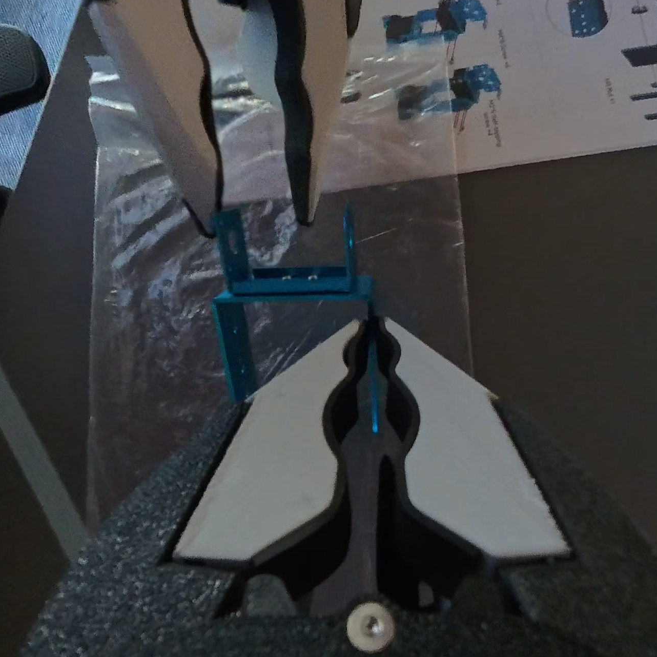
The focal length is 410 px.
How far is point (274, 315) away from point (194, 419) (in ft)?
0.196

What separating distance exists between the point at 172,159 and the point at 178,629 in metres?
0.129

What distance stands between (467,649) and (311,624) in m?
0.019

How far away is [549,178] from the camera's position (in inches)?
7.75

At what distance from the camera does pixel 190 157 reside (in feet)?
0.459

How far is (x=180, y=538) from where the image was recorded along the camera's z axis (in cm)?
6.7

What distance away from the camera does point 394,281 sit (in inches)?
7.71

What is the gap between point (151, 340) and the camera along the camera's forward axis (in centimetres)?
20.5

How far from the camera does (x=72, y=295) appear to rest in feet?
0.704

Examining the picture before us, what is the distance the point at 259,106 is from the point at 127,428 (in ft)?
0.557

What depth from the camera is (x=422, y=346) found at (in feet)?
0.372

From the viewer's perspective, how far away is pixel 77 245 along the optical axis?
8.67 inches

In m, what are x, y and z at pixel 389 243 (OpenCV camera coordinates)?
(0.031, -0.040, 0.200)

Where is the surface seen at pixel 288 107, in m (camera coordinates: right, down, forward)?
(-0.013, -0.080, 0.162)

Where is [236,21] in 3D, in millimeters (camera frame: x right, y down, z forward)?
(-45, -158, 237)

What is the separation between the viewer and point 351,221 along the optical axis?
0.539 feet
